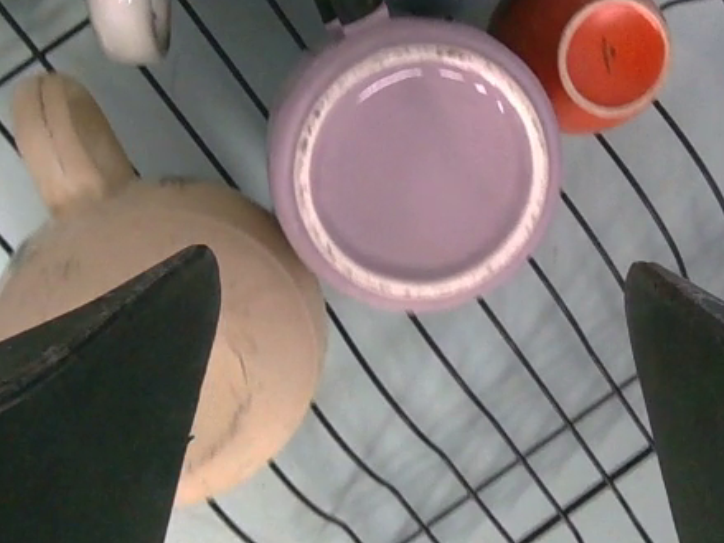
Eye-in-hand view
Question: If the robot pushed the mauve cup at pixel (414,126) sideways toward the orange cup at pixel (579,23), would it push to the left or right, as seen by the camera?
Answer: Right.

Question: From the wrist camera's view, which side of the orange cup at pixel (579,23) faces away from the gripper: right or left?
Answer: Right.

